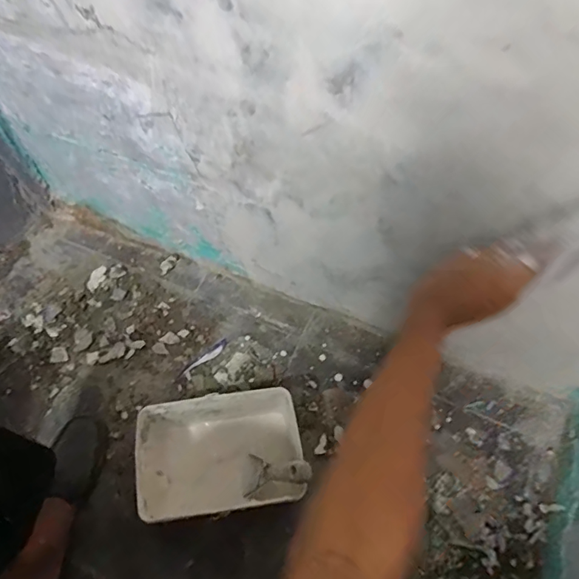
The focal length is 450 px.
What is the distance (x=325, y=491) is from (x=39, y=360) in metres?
0.72

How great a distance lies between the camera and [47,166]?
0.92 meters

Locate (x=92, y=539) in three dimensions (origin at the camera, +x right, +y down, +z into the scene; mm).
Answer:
(-312, 396, 704)

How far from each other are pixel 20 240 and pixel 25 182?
0.13 meters

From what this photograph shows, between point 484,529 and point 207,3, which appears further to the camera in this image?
point 484,529

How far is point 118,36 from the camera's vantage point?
57.0cm

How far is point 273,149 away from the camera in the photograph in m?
0.62

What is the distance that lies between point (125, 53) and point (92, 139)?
9.72 inches

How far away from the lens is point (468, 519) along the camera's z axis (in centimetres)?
71.4

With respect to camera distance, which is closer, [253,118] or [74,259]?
[253,118]

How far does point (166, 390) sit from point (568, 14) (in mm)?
781

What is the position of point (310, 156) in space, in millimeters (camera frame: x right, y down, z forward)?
(28, -180, 603)

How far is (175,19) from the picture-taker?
20.35 inches

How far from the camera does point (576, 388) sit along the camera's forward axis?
0.77 m

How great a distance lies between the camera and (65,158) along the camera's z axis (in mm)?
879

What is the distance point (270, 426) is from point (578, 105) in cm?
62.4

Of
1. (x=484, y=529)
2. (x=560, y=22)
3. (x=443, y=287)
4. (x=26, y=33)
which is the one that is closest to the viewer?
(x=560, y=22)

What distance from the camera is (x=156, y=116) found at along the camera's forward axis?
65.7 cm

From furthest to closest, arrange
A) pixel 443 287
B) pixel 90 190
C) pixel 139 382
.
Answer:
pixel 90 190
pixel 139 382
pixel 443 287

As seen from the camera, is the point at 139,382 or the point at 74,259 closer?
the point at 139,382

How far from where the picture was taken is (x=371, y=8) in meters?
0.42

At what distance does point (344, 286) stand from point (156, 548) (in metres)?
0.53

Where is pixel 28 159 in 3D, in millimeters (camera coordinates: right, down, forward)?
(-532, -266, 909)
